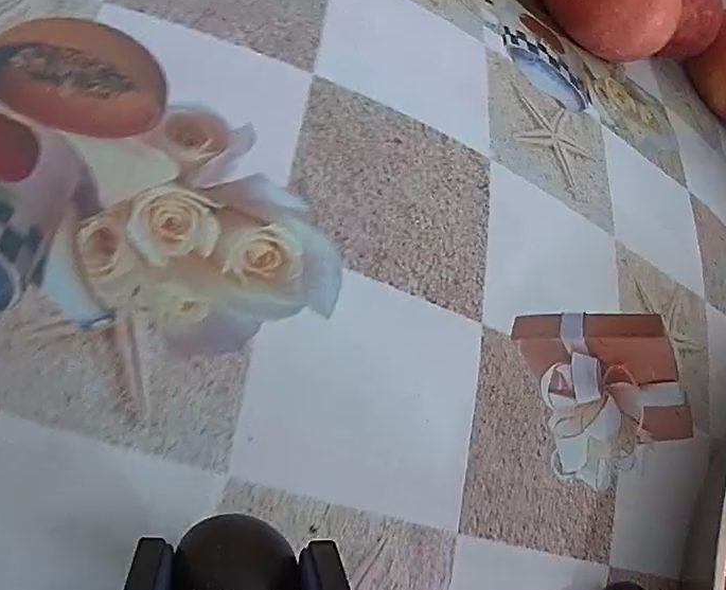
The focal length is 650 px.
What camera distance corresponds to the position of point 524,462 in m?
0.18

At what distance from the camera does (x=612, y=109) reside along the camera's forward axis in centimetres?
28.5

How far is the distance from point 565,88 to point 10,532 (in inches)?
10.39

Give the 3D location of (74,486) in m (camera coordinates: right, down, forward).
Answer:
(-0.059, 0.039, 0.121)

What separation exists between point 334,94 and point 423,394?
0.09 meters

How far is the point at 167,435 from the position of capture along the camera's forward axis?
0.445 feet

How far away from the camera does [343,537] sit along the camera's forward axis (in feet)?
0.48

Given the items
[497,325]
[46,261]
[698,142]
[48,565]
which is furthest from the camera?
[698,142]

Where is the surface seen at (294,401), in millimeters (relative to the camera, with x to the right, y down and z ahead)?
(-16, 26, 154)

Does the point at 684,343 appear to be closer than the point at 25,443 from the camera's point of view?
No

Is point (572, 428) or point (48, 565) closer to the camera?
point (48, 565)

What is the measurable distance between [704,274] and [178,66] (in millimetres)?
241

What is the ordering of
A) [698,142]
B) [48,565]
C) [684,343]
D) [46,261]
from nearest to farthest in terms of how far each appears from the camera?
[48,565] < [46,261] < [684,343] < [698,142]

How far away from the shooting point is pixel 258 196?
0.17m

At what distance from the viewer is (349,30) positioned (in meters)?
0.21

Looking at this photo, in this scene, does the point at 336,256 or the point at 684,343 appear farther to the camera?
the point at 684,343

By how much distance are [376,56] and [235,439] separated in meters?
0.14

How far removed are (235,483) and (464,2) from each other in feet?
0.71

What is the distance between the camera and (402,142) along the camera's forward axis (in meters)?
0.20

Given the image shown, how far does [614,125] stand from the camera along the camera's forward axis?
0.28 m

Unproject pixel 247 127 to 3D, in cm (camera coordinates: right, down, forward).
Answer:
(-3.1, -4.7, 17.5)

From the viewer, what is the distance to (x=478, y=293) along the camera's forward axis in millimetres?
195

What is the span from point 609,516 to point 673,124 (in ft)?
0.74
